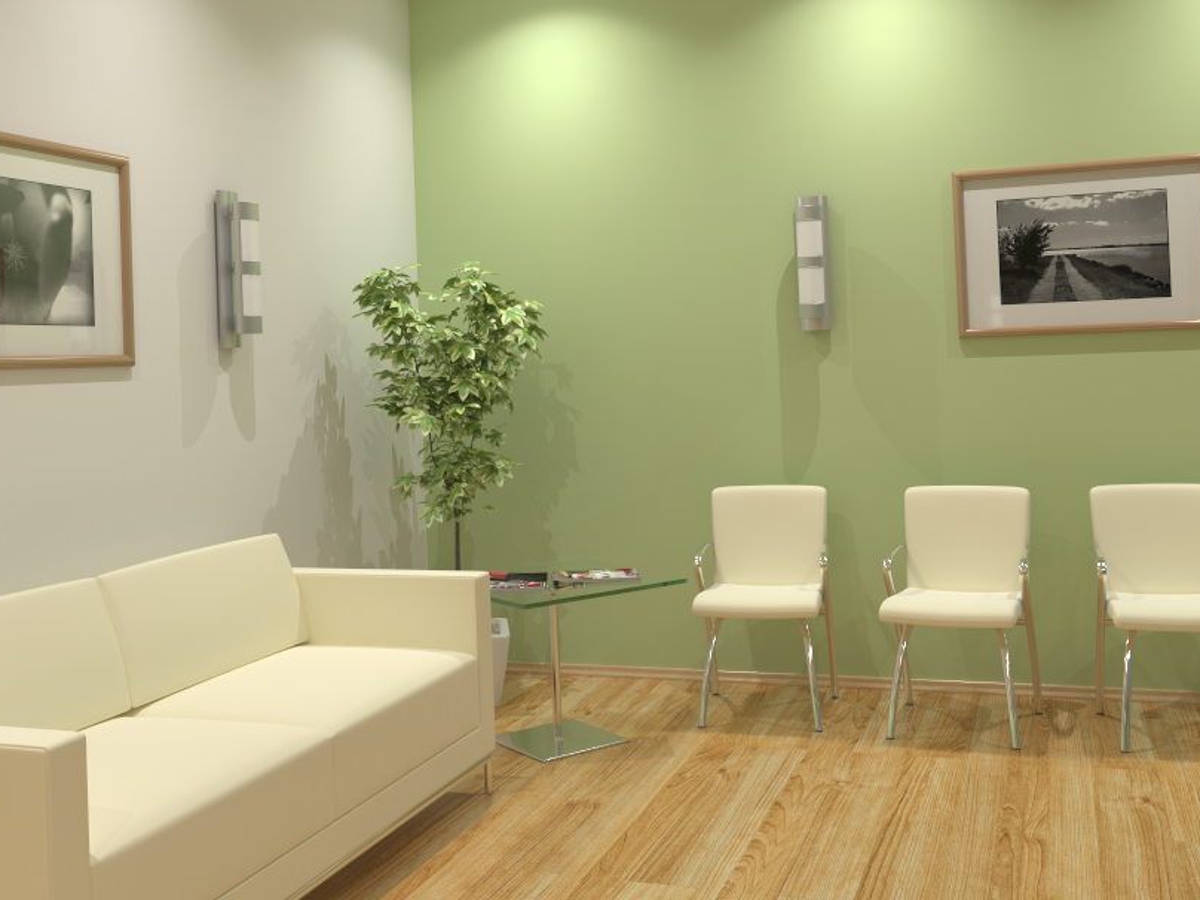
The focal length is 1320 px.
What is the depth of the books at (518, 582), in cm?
495.7
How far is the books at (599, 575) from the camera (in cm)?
503.6
